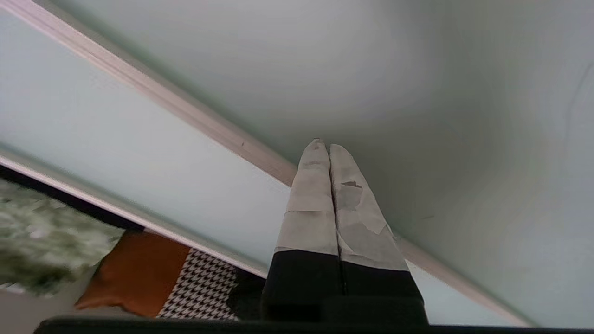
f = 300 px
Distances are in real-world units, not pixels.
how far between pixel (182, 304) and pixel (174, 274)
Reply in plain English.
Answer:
About 81 millimetres.
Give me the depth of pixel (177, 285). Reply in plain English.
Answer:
Around 796 millimetres.
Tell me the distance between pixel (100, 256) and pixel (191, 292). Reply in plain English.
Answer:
I'd say 254 millimetres.
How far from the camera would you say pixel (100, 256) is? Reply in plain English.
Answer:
Close to 775 millimetres.
